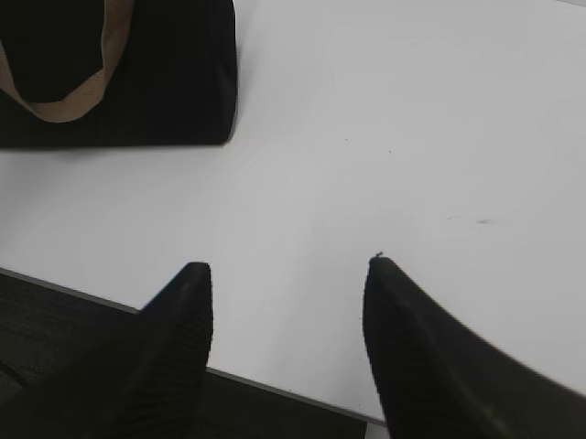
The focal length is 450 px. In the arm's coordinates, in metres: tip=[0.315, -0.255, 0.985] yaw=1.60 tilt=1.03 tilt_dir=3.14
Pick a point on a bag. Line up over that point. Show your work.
Bag: at (78, 91)
Spot straight below the gripper: (271, 426)
Gap right in the picture ~ -0.161 m
Gap up in the picture ~ 0.242 m
Picture right, in the arm's axes = (cos(yaw), sin(yaw)) = (cos(1.60), sin(1.60)) = (-0.029, 1.000)
Picture up, in the arm's axes = (-sin(yaw), cos(yaw)) = (-1.000, -0.029)
Move = gap right * picture right + gap up * picture up = -0.161 * (-0.029, 1.000) + 0.242 * (-1.000, -0.029) = (-0.237, -0.168) m
New position = tip + move = (0.315, -0.255) + (-0.237, -0.168) = (0.078, -0.423) m
Length of the move = sqrt((-0.237)**2 + (-0.168)**2) = 0.291 m
Lined up before moving (within 0.02 m)? 0.291 >= 0.02, so no
